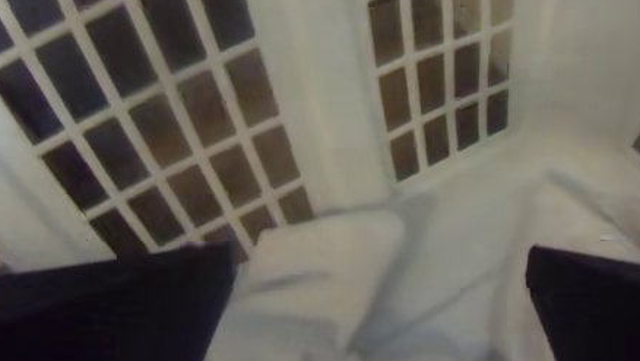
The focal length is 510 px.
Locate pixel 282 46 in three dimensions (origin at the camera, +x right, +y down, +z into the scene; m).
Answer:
(-0.015, -0.053, 0.194)

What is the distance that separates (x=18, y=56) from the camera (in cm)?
15.0

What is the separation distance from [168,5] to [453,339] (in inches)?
8.29

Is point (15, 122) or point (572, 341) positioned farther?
point (15, 122)

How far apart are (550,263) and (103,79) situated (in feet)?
0.517

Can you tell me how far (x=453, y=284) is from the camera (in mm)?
268

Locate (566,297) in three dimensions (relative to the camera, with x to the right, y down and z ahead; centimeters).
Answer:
(4.6, 2.3, 8.7)

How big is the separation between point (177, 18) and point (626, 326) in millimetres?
163

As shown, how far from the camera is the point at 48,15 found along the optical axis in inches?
5.72

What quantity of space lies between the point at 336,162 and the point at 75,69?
5.34 inches

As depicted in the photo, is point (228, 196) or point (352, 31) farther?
point (228, 196)

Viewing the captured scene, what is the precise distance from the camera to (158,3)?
16.0 centimetres

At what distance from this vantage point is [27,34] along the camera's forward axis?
5.76 inches

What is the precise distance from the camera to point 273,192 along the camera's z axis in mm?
250

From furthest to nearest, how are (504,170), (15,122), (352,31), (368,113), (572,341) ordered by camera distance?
(504,170) > (368,113) > (352,31) > (15,122) > (572,341)

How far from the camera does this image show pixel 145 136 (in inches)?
7.75

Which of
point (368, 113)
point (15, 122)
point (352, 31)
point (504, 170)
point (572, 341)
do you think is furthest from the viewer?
point (504, 170)

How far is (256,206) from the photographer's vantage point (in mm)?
252

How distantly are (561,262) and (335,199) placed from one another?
0.187 metres

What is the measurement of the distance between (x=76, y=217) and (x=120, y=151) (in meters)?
0.041

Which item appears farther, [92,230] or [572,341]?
[92,230]

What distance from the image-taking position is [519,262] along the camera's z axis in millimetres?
268

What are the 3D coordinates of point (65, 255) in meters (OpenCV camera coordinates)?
(-0.122, 0.037, 0.218)
